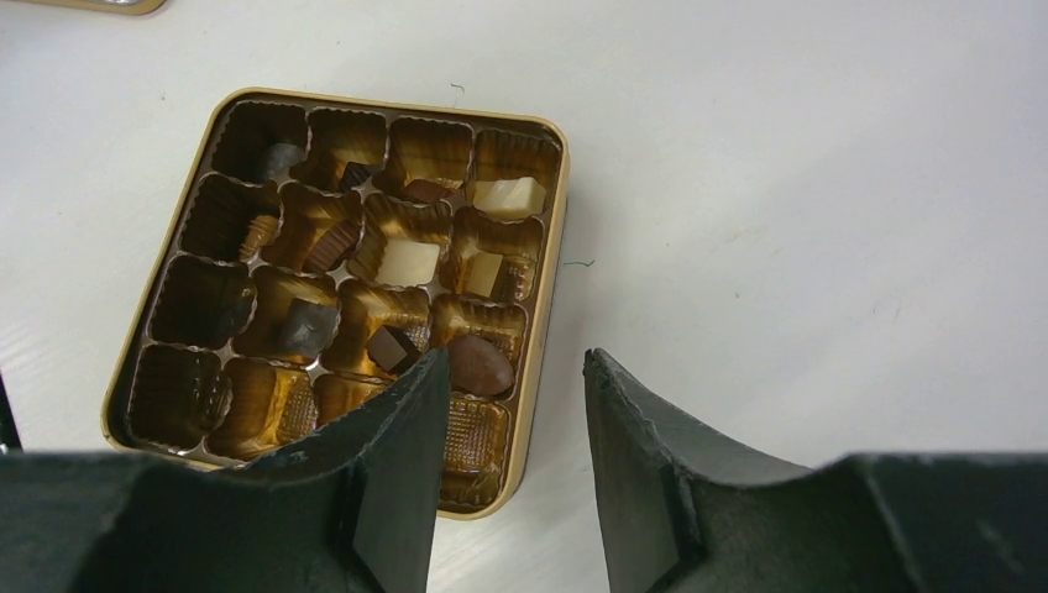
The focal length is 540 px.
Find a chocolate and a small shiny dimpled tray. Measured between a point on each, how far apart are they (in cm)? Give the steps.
Chocolate: at (482, 370), depth ≈ 25.1 cm
Small shiny dimpled tray: at (368, 221), depth ≈ 25.1 cm
Difference across the image ≈ 8.8 cm
Depth difference = 25.1 - 25.1 = 0.0 cm
Total distance = sqrt(difference across the image^2 + depth difference^2) = sqrt(8.8^2 + 0.0^2) = 8.8 cm
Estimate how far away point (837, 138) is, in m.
0.30
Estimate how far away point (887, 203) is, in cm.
28.6
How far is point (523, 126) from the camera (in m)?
0.25
